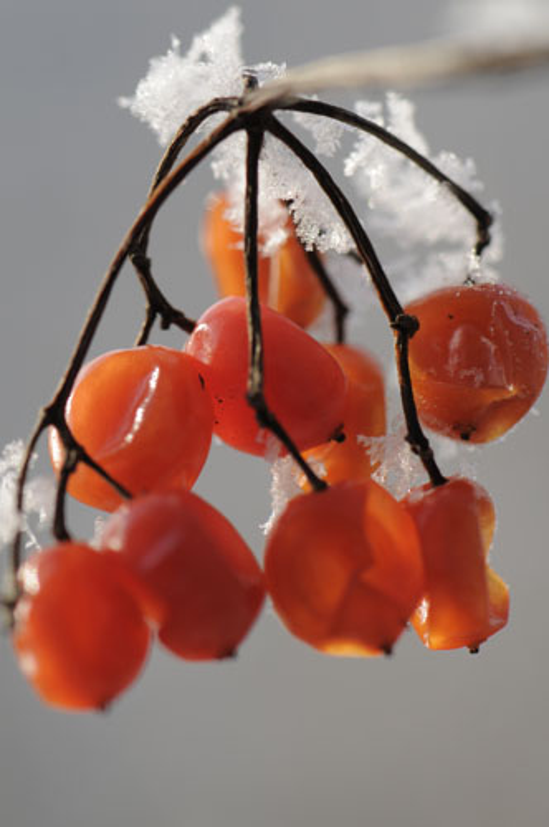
Query: Distance, the thin twig near (382, 291) to the curved stem near (93, 325)?
Result: 0.6 inches
Query: Where along the depth axis is the thin twig near (382, 291), counting from the camera?
Result: 3.1 inches
